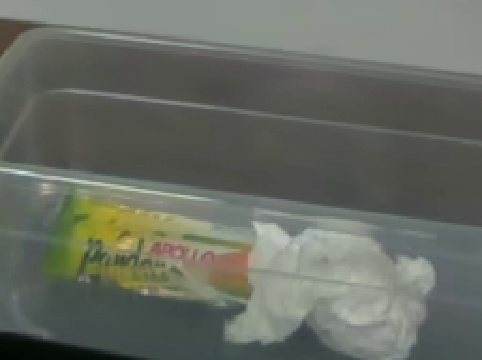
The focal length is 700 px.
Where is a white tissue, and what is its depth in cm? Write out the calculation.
Position in the image: (328, 279)
Endpoints: (251, 282), (425, 306)
Span in the image = sqrt((425 - 251)^2 + (306 - 282)^2) = 176 px
Real span ≈ 6.6 cm
Depth = focal length * real span / span in the image = 700 * 6.6 / 176 = 26.2 cm
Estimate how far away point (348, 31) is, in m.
0.599
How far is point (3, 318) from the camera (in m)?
0.302
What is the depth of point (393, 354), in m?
0.272
